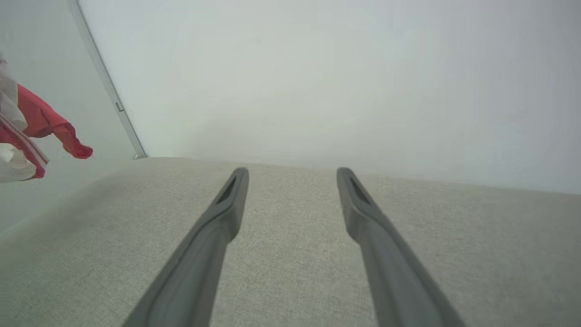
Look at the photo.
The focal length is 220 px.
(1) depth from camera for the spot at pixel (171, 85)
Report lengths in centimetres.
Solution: The depth is 72.4 centimetres.
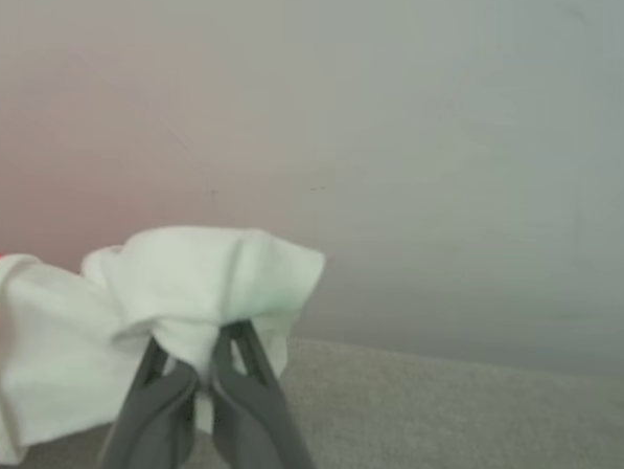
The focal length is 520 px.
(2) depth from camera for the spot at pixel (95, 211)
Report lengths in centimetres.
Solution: The depth is 36.0 centimetres.
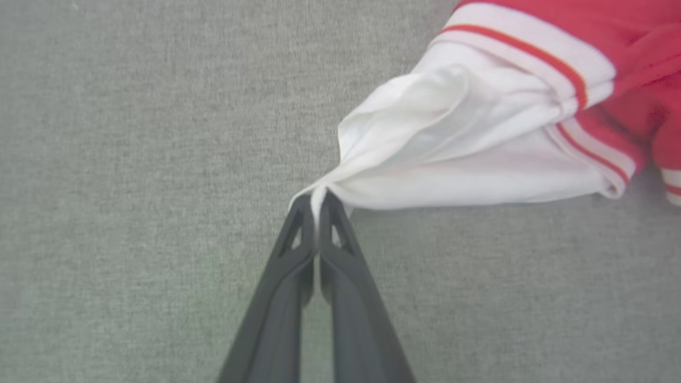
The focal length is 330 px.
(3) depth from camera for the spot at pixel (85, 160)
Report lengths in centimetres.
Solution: The depth is 14.6 centimetres.
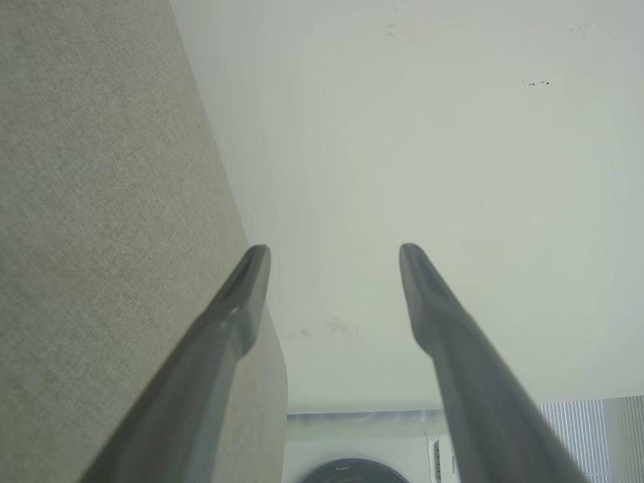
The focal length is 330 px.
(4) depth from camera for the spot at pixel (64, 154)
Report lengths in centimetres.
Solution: The depth is 17.6 centimetres.
